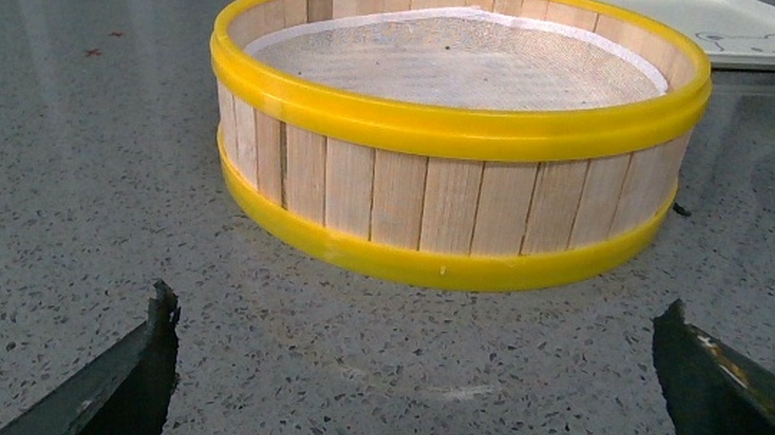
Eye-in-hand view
The depth of the steamer basket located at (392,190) is 18.8 cm.
